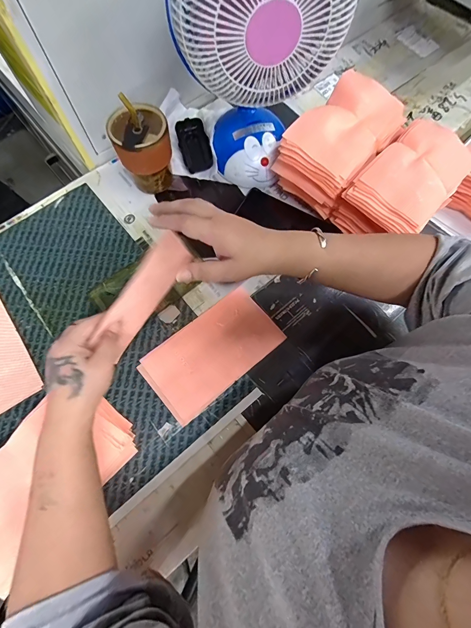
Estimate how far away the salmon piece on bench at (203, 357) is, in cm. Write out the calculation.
Opposite edges: (158, 397), (261, 308)
Real size ≈ 20.0 cm
Size in the image = √((261 - 158)² + (397 - 308)²) = 136 px
Focal length ≈ 300 px
Depth = focal length × real size / size in the image = 300 × 20.0 / 136 = 44.1 cm
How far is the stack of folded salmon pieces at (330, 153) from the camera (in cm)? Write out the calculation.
Opposite edges: (380, 84), (289, 193)
Real size ≈ 23.0 cm
Size in the image = √((380 - 289)² + (193 - 84)²) = 142 px
Depth = focal length × real size / size in the image = 300 × 23.0 / 142 = 48.6 cm
